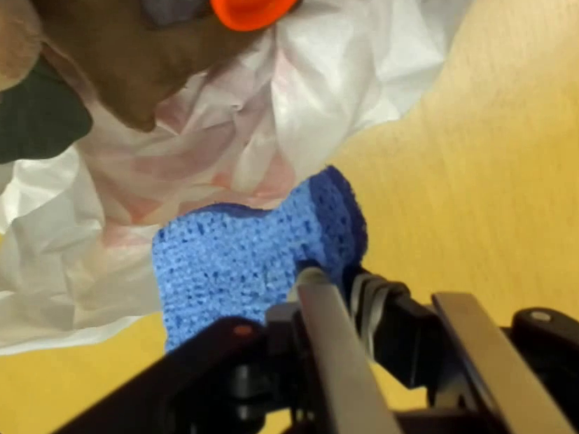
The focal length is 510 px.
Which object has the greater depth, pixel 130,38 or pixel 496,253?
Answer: pixel 496,253
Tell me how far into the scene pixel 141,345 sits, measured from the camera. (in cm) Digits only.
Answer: 53.2
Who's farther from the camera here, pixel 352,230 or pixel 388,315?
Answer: pixel 352,230
